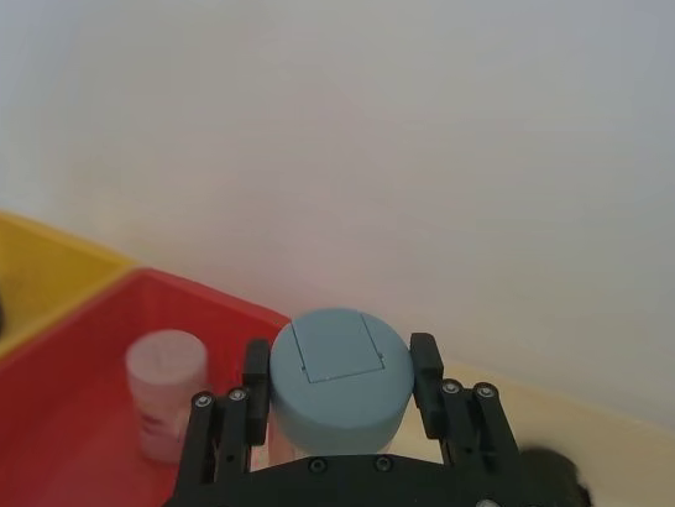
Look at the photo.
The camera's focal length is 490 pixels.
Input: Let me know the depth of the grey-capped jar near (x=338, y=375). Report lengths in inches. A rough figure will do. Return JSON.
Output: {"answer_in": 6}
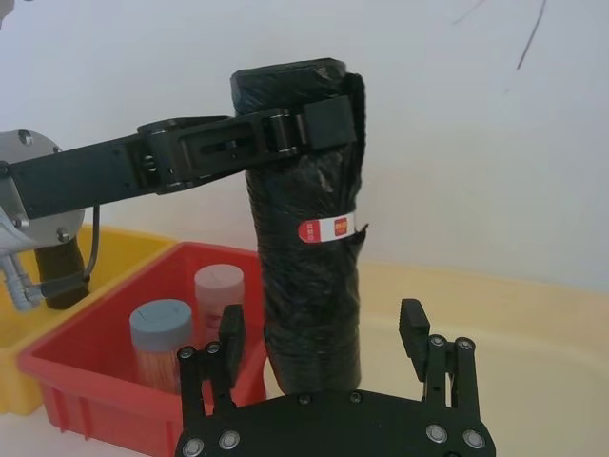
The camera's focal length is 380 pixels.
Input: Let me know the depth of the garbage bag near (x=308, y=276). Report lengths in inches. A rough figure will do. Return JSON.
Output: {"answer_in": 7}
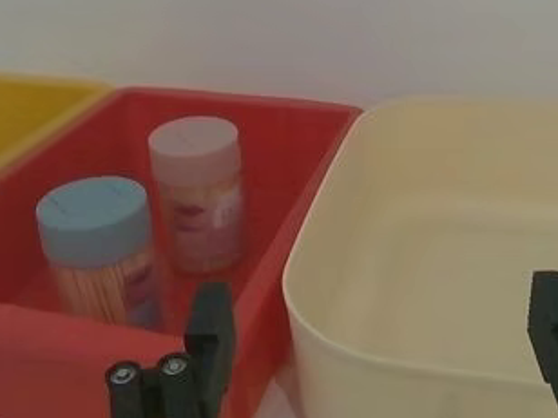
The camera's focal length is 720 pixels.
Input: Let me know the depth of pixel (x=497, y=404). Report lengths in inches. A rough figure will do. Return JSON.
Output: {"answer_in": 9}
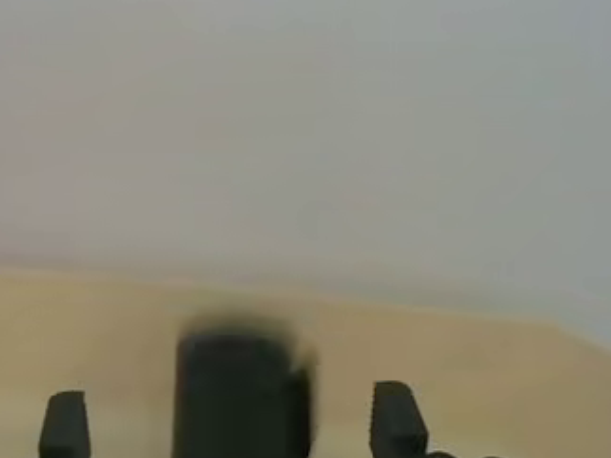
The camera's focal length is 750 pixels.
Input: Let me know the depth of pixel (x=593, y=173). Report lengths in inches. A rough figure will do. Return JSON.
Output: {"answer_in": 16}
